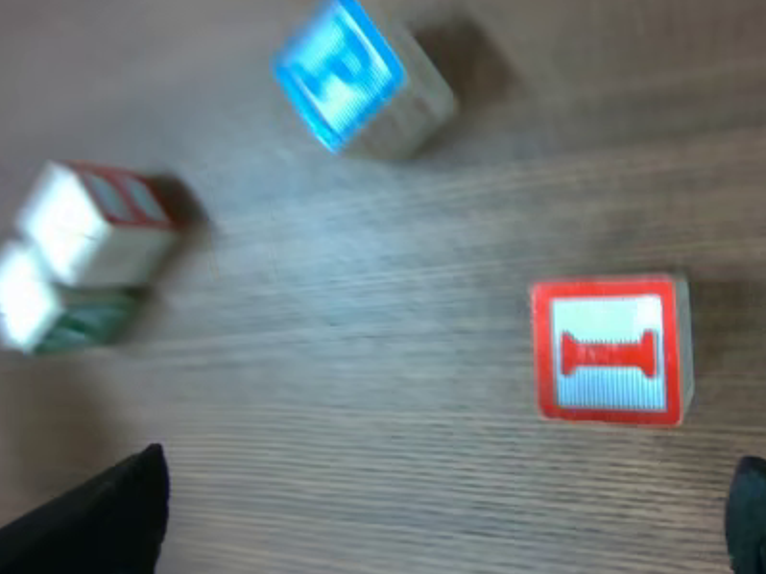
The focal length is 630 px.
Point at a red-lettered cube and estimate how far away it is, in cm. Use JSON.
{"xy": [96, 227], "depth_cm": 19.8}
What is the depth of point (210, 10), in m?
0.216
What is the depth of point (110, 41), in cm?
24.0
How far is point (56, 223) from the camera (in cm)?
20.6
